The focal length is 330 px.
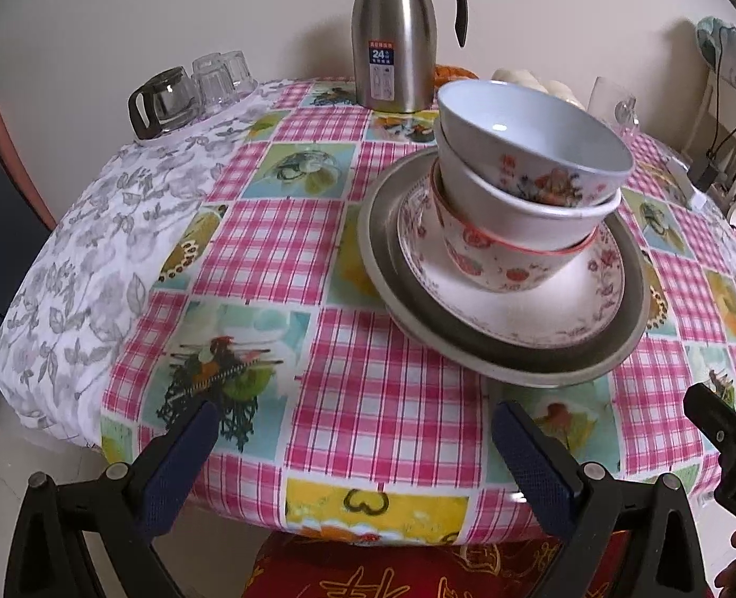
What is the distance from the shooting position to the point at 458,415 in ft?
0.642

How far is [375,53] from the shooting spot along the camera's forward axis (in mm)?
361

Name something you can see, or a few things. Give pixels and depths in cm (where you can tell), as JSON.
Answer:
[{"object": "steel thermos jug", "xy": [397, 35], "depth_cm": 33.5}, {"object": "floral white plate", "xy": [514, 311], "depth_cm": 20.4}, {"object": "glass pot", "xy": [164, 102]}, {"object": "metal plate", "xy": [381, 231], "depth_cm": 21.7}]

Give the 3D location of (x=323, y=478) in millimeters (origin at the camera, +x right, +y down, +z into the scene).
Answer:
(-26, 109, 176)

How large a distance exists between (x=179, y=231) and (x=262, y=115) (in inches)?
10.94

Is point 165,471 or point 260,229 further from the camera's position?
point 260,229

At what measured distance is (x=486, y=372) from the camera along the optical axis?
15.6cm

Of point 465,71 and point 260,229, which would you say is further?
point 465,71

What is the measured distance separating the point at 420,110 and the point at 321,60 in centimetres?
28.0

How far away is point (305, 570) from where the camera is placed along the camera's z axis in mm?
191

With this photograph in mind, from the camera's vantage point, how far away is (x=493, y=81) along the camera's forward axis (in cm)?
16.7

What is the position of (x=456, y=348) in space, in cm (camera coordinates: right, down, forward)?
(4.7, 2.6, 16.4)

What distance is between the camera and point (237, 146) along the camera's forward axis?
401mm

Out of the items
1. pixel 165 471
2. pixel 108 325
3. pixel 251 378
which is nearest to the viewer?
pixel 165 471

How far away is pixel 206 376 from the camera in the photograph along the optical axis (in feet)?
0.696

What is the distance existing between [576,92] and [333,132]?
0.561 metres

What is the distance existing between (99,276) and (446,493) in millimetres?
401

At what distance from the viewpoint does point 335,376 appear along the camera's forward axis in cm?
21.5
